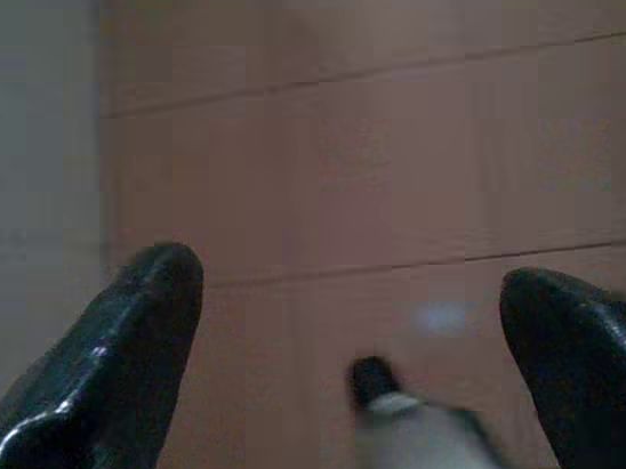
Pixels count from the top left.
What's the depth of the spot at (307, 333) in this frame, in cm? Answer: The spot at (307, 333) sits about 66.9 cm away.
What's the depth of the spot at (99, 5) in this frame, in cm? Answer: The spot at (99, 5) sits about 79.6 cm away.
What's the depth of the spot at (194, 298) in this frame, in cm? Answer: The spot at (194, 298) sits about 9.5 cm away.
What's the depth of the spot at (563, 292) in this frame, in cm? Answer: The spot at (563, 292) sits about 7.8 cm away.
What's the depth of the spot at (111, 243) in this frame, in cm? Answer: The spot at (111, 243) sits about 73.1 cm away.
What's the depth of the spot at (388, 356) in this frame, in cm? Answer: The spot at (388, 356) sits about 64.7 cm away.
